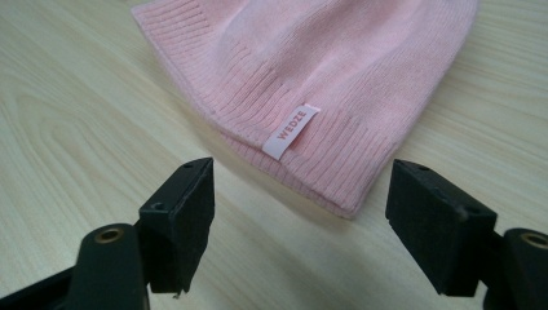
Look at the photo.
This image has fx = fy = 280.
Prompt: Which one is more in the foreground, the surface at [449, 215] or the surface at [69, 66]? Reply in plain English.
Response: The surface at [449, 215].

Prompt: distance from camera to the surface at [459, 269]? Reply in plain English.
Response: It's 6.6 centimetres away.

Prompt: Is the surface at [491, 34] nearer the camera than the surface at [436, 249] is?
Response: no

